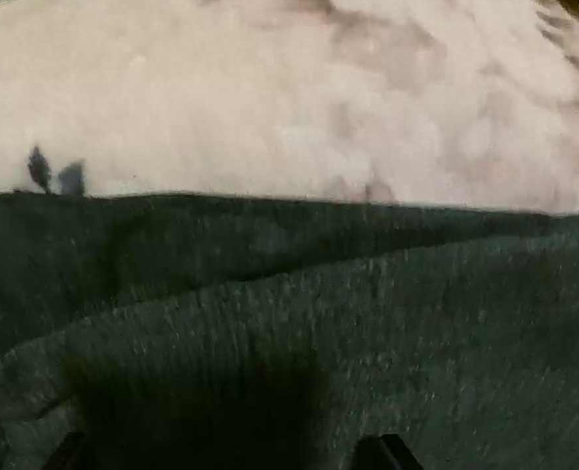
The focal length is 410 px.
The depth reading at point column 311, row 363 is 0.12 m.
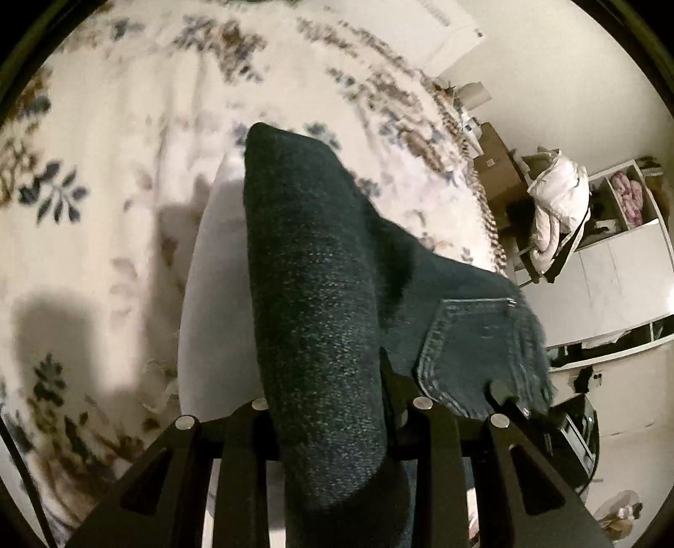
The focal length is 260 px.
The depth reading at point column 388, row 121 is 0.55 m.
